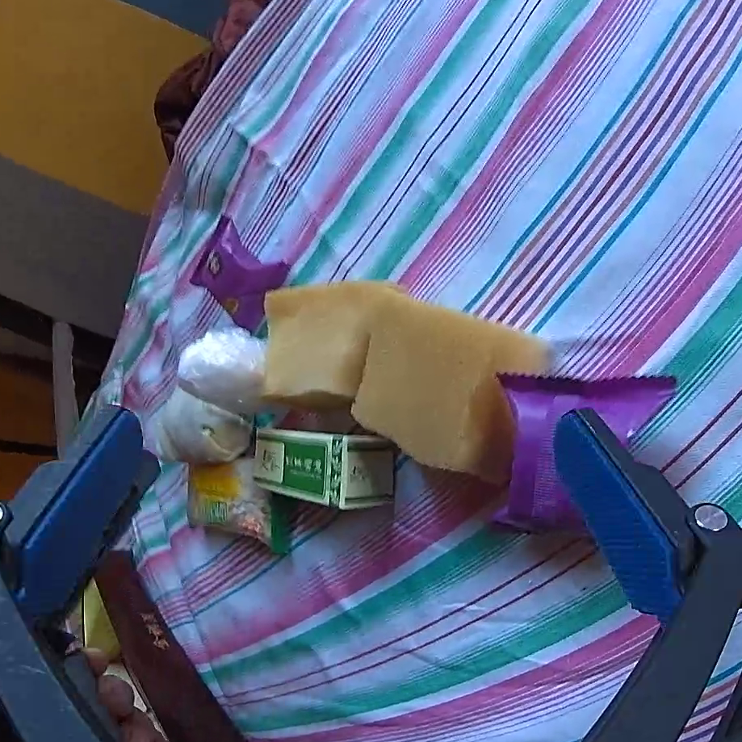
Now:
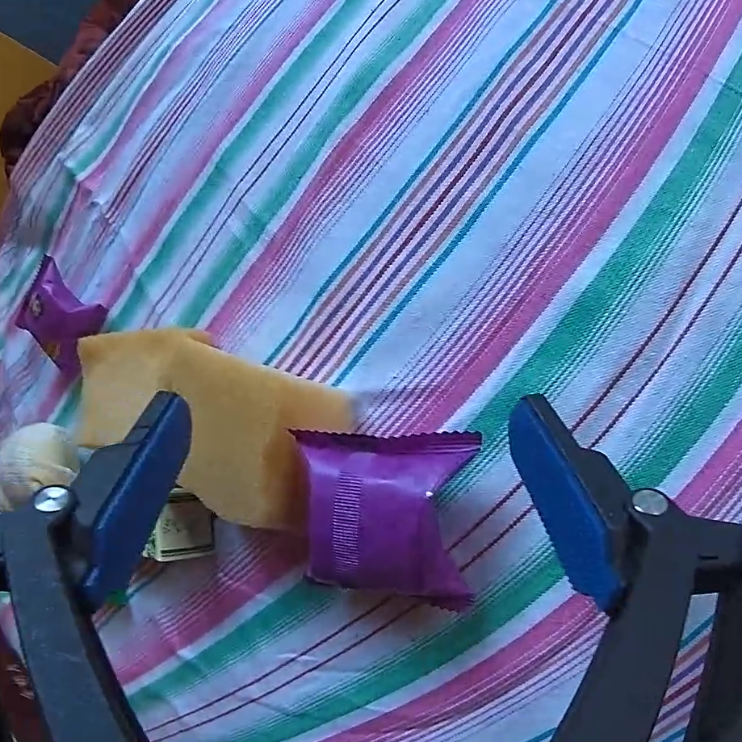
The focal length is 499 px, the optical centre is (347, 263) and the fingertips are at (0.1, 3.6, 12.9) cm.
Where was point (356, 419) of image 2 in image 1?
[554, 366]
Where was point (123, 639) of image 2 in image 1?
[278, 589]
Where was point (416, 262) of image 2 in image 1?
[610, 216]
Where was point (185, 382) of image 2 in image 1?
[387, 332]
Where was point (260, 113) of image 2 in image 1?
[442, 73]
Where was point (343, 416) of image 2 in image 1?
[542, 363]
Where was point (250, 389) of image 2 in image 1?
[455, 337]
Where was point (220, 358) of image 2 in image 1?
[424, 307]
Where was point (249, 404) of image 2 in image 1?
[454, 352]
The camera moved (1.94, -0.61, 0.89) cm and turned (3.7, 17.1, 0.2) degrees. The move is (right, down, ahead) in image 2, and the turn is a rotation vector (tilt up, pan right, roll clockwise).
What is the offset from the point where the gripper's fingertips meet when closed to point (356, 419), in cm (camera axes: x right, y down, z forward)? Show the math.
In image 1: (554, 366)
Lens distortion: too large to triangulate
Estimated depth ≈ 16.9 cm
Right of the camera ≈ 0.3 cm
Down from the camera ≈ 5.5 cm
From the fingertips = (right, down, depth) − fingertips = (0.3, 5.5, 16.9) − (0.1, 3.6, 12.9) = (0.2, 1.9, 4.0) cm
Is that point where the fingertips would close? no
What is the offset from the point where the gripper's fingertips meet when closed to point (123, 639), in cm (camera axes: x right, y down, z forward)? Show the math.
In image 1: (278, 589)
Lens distortion: too large to triangulate
Estimated depth ≈ 19.9 cm
Right of the camera ≈ -12.6 cm
Down from the camera ≈ 21.2 cm
From the fingertips = (right, down, depth) − fingertips = (-12.6, 21.2, 19.9) − (0.1, 3.6, 12.9) = (-12.7, 17.6, 7.0) cm
Is that point where the fingertips would close? no
